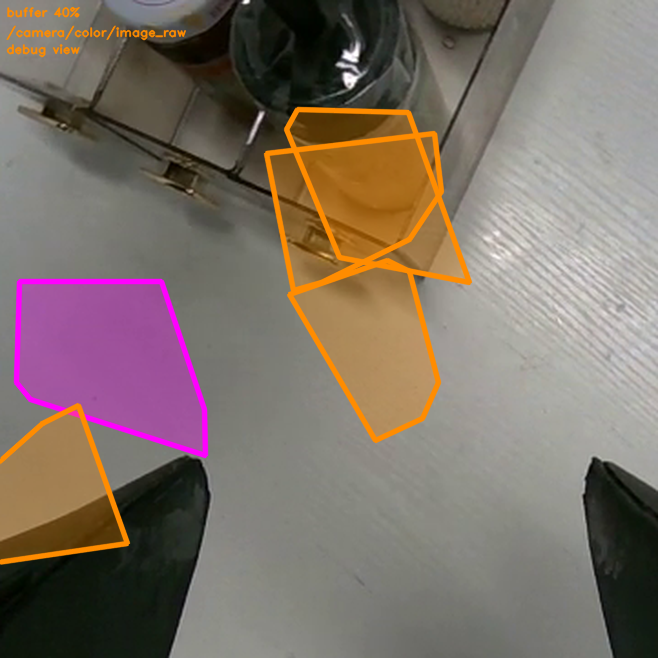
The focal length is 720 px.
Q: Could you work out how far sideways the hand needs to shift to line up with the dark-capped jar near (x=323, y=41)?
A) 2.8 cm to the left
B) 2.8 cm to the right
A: A
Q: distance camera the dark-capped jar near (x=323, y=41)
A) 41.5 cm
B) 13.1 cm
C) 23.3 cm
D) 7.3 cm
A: C
